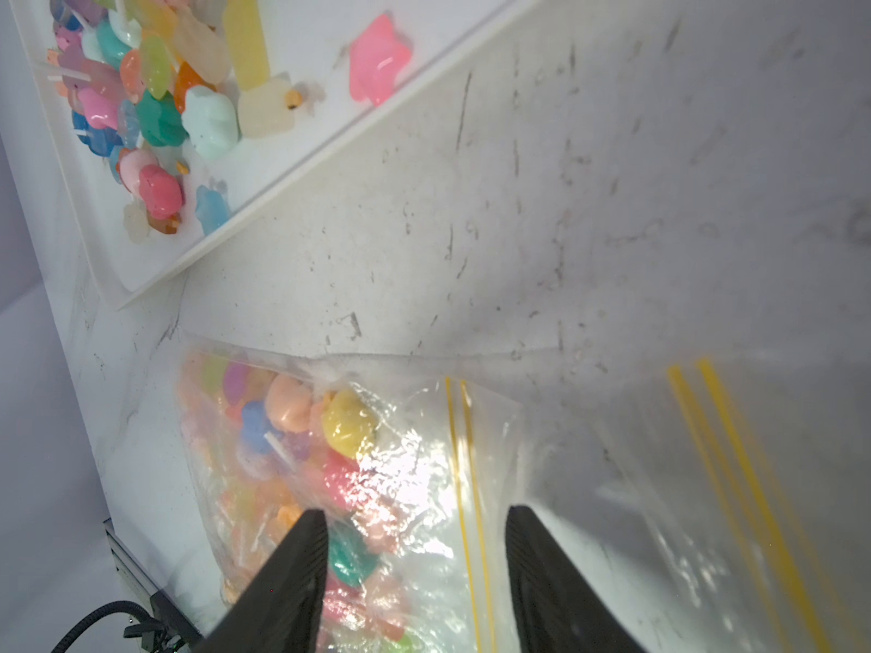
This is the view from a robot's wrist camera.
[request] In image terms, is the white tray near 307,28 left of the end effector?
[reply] yes
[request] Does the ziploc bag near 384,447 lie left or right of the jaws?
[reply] left
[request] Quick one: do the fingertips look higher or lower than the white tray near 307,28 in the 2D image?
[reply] lower
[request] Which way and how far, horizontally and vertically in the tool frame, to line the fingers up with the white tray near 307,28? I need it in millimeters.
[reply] left: 34mm and up: 113mm
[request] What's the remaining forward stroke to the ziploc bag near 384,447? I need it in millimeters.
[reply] 38mm
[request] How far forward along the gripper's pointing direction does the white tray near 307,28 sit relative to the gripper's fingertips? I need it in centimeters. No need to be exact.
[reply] 8cm
